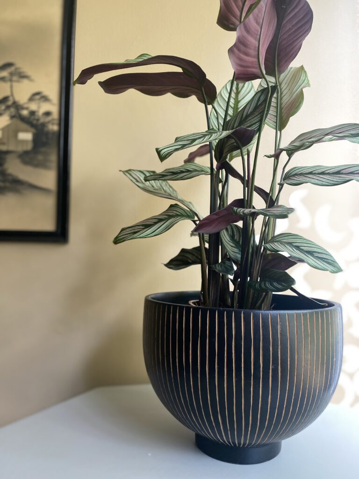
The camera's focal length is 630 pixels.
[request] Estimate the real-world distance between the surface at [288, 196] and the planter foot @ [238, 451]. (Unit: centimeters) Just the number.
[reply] 47.9
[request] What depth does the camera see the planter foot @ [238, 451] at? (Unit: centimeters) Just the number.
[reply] 80.0
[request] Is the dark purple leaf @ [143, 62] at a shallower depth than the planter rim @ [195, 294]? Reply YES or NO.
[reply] YES
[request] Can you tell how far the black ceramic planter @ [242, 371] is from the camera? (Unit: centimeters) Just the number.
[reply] 72.7
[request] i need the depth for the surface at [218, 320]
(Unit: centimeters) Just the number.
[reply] 73.8
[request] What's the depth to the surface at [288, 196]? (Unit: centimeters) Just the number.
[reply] 111.2
